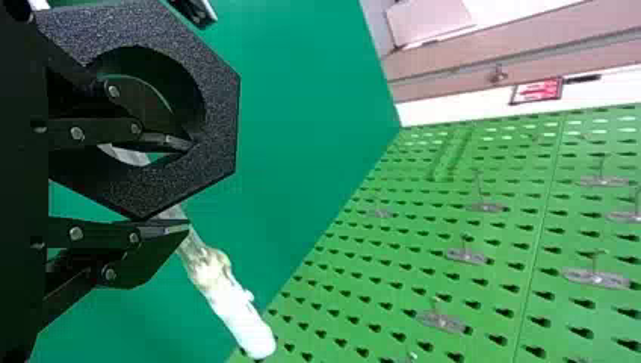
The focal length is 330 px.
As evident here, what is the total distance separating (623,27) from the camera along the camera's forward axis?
1263 mm

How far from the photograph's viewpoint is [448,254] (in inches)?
26.27

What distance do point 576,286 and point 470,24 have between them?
2309 mm

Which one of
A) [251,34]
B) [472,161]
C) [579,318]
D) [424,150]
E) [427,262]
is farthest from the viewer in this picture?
[424,150]

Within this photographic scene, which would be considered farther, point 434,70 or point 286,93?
point 434,70

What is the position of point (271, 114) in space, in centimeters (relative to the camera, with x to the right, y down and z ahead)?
(-12.0, -16.7, 77.5)

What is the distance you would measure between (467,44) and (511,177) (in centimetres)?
141.2

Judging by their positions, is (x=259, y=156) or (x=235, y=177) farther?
(x=259, y=156)

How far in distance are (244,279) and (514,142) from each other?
0.780 m

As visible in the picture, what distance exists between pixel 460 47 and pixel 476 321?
1.781 meters

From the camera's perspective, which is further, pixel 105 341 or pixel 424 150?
pixel 424 150

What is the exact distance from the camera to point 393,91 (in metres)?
1.904

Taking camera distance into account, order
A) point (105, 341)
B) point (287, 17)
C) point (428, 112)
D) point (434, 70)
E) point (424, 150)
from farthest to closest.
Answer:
point (434, 70), point (428, 112), point (424, 150), point (287, 17), point (105, 341)

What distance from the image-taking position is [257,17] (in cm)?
74.1

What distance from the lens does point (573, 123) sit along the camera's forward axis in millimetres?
841

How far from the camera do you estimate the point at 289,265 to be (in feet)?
2.671

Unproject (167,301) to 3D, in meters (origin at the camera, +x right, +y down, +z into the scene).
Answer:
(-0.288, 0.218, 0.603)

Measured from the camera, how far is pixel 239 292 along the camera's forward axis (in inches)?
13.82

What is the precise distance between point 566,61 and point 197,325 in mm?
1593

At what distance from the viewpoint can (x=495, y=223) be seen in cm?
68.7

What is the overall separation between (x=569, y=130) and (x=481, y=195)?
34.5 centimetres

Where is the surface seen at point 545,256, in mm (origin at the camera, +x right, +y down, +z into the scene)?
(399, 129, 579)

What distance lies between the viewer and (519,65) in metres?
1.432
